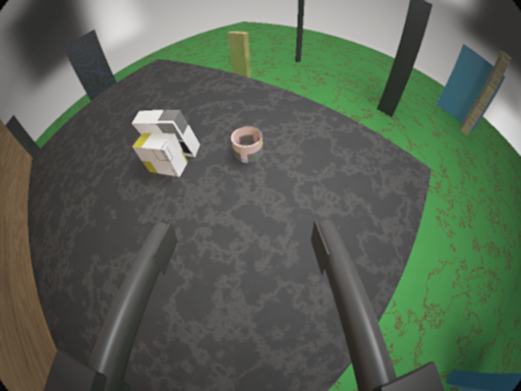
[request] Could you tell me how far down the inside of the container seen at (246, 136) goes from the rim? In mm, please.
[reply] 37 millimetres
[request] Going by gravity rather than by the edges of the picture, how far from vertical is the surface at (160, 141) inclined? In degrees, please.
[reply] 90 deg
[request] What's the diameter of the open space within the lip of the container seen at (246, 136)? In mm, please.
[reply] 49 millimetres
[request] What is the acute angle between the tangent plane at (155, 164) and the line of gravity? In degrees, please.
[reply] 0 deg
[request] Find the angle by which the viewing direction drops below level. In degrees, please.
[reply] 59 deg
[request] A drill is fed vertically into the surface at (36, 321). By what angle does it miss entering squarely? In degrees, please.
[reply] 90 deg
